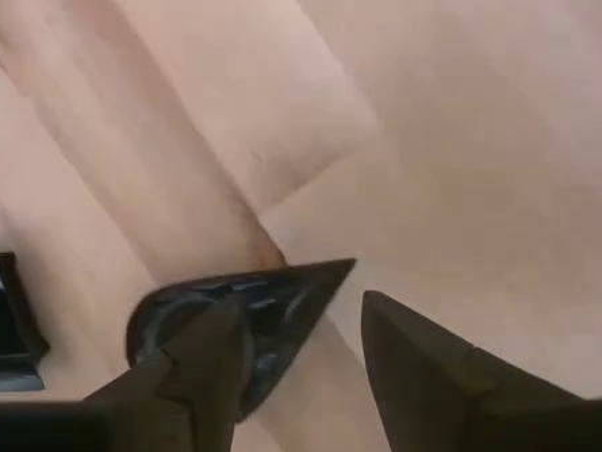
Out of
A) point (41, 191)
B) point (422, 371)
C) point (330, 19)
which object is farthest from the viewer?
point (41, 191)

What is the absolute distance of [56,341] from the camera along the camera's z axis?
16.4 centimetres

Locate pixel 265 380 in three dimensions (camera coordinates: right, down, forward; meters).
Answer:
(-0.010, 0.045, 0.127)

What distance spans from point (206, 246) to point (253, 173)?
2.9 cm

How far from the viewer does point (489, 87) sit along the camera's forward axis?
0.350ft

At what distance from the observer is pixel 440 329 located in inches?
3.38

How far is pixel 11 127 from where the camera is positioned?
0.477ft

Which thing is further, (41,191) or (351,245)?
(41,191)

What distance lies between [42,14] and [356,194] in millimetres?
112

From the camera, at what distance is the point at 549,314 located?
0.378ft

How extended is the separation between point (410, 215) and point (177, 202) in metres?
0.069

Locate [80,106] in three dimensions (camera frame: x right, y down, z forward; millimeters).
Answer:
(-71, -38, 136)

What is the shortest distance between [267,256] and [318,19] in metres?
0.066

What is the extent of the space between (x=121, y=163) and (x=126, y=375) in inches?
3.64

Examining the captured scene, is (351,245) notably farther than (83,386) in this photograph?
No

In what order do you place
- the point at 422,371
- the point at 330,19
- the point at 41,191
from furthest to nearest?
the point at 41,191, the point at 330,19, the point at 422,371

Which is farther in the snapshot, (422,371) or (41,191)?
(41,191)

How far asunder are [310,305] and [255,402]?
35 mm

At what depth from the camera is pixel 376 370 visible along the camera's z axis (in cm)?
9.5

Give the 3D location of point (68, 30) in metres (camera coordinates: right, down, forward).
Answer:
(-0.072, -0.060, 0.131)

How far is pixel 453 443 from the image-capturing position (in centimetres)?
6.6

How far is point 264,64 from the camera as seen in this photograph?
118 millimetres

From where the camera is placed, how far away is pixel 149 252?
0.468 ft
